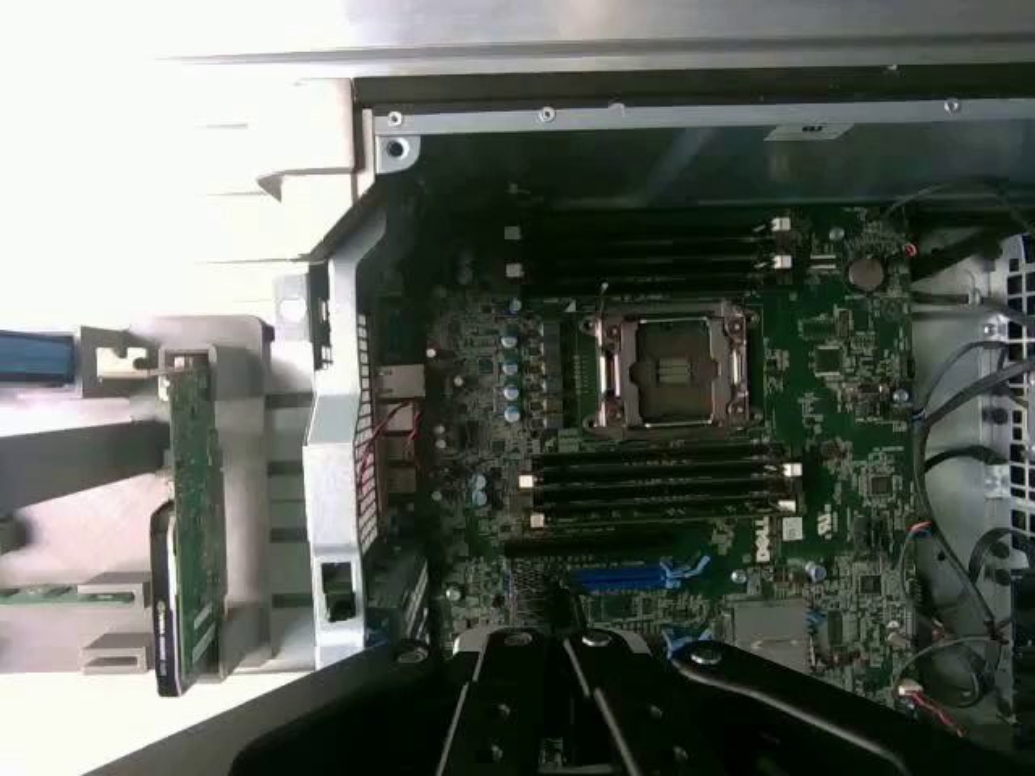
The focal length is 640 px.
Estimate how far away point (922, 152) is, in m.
0.28
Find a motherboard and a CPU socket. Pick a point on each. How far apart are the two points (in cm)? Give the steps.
Motherboard: pixel (655, 448), depth ≈ 36.0 cm
CPU socket: pixel (673, 362), depth ≈ 35.9 cm
Offset across the image ≈ 4.9 cm
Depth offset = 36.0 - 35.9 = 0.1 cm
Total distance = √(offset across the image² + depth offset²) = √(4.9² + 0.1²) = 4.9 cm
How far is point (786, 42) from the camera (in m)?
0.37
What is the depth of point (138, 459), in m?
0.35
